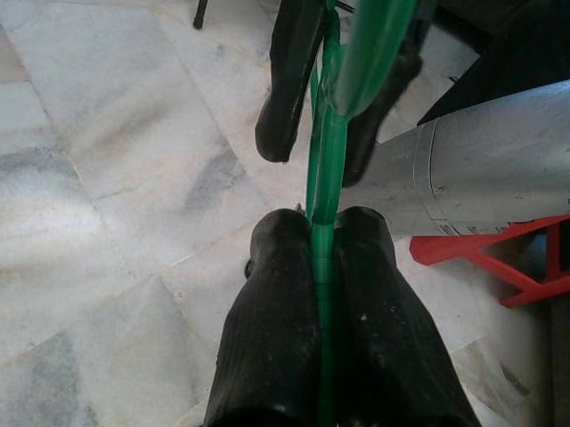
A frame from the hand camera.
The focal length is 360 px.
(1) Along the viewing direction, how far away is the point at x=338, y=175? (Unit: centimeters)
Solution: About 8.2 cm.
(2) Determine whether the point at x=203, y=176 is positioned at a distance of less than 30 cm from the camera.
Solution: No.
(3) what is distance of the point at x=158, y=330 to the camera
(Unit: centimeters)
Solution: About 66.5 cm.
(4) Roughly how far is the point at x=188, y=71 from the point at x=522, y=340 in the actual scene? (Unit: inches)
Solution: About 43.5 in.
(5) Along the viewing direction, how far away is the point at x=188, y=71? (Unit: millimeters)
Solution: About 872 mm.
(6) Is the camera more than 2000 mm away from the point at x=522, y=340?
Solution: No.
